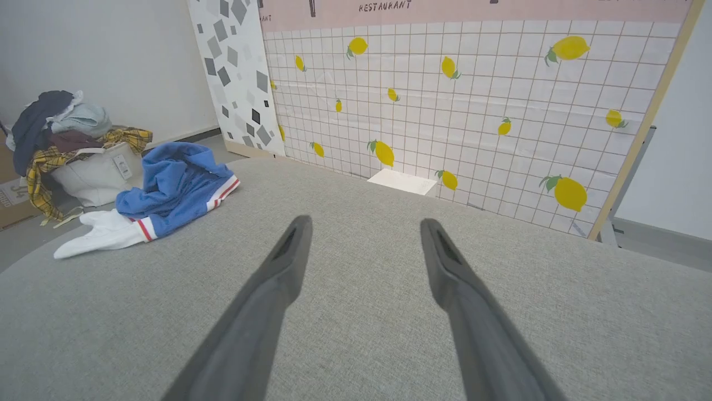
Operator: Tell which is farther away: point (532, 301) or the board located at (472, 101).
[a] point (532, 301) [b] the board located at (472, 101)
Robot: b
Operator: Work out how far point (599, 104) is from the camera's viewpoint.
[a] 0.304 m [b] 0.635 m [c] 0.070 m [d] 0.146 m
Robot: b
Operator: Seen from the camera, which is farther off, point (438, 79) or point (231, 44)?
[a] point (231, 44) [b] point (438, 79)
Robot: a
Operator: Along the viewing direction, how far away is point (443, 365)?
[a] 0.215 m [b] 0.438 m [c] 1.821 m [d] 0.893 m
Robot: a
